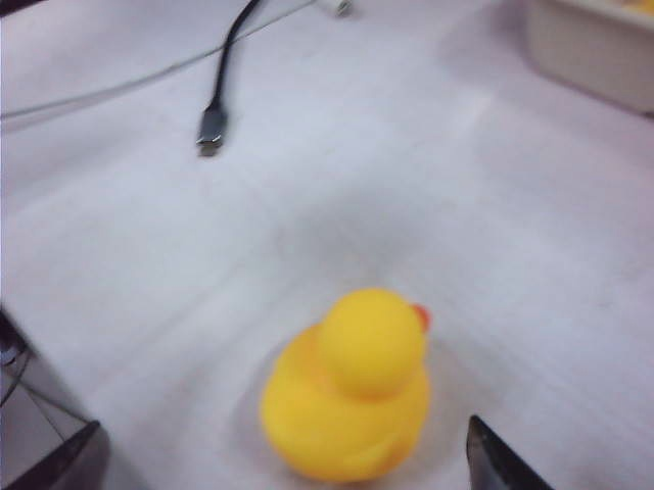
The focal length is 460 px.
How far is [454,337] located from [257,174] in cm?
11.5

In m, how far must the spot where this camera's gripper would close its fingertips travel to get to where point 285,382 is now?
0.031

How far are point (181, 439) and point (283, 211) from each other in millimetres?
95

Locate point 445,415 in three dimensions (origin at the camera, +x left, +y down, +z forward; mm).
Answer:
(-33, 51, 139)

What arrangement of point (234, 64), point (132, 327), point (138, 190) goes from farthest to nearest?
point (234, 64) → point (138, 190) → point (132, 327)

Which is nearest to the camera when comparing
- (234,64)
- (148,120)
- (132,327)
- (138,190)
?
(132,327)

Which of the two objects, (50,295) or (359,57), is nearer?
(50,295)

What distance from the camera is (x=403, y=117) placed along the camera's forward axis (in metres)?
0.231

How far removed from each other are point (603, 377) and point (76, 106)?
0.921 feet

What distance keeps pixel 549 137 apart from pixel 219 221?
15.3 cm

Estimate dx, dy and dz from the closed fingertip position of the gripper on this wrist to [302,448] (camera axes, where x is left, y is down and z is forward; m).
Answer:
(-0.001, 0.014, 0.021)

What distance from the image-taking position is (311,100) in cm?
24.6

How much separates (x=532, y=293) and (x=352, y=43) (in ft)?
0.621

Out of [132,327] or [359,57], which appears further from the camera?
[359,57]

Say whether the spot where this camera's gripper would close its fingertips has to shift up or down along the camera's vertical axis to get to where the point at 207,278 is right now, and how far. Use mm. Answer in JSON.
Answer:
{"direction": "up", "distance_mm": 24}

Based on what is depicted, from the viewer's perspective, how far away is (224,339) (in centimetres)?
16.1

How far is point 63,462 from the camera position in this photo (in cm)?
7.9

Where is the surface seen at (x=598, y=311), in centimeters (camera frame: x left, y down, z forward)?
(-8.9, 2.3, 15.6)

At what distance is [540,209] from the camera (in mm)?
186

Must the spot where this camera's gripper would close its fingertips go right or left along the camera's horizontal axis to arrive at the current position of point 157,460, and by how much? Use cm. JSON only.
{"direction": "left", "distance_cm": 4.3}

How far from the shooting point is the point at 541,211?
0.608 feet

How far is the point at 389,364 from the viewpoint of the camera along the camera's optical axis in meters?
0.110

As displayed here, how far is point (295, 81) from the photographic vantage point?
25.9 cm

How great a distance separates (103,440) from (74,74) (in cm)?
26.6

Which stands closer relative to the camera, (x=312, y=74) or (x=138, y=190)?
(x=138, y=190)

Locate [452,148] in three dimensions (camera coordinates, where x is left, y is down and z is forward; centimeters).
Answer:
(-5.5, -4.4, 21.3)

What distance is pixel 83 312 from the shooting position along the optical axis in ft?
0.568
